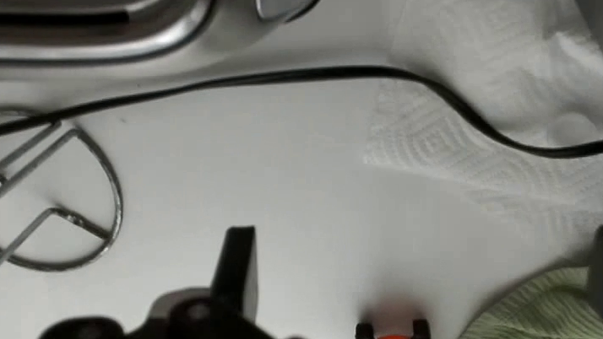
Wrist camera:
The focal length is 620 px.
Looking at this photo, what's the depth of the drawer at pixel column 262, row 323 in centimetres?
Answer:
not found
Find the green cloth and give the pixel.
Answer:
column 551, row 328
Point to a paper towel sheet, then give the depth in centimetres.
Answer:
column 498, row 25, 35.1 cm
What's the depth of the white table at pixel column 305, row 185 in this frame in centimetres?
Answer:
41.0
